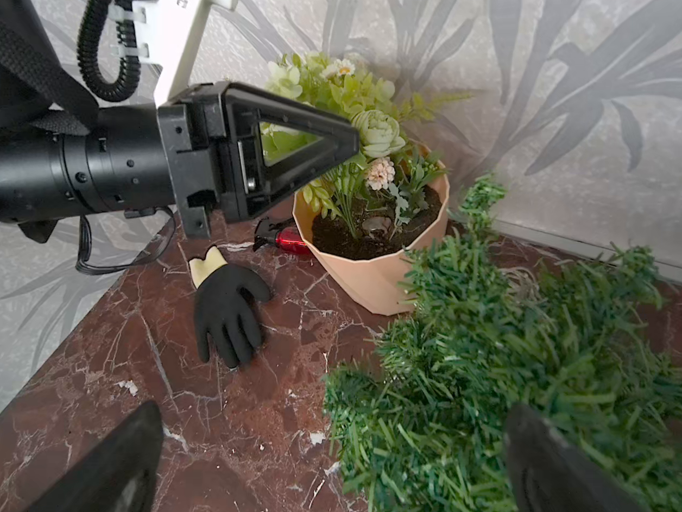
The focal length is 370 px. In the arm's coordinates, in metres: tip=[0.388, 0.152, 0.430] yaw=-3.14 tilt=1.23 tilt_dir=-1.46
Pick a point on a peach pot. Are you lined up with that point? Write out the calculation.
Peach pot: pixel (368, 278)
Where the gripper would land if lowered straight down: (401, 490)
Gap right in the picture ≈ -0.035 m
Gap up in the picture ≈ 0.211 m
Picture right, in the arm's axes = (cos(yaw), sin(yaw)) = (cos(-3.14), sin(-3.14)) = (-1.000, -0.002)
Picture up, in the arm's axes = (-sin(yaw), cos(yaw)) = (0.002, -1.000)
Move = gap right * picture right + gap up * picture up = -0.035 * (-1.000, -0.002) + 0.211 * (0.002, -1.000) = (0.035, -0.211) m
Goal = tip + move = (0.388, 0.152) + (0.035, -0.211) = (0.423, -0.059) m
Length of the move = sqrt(0.035^2 + (-0.211)^2) = 0.214 m
Lined up (within 0.02 m)? 0.214 >= 0.02, so no
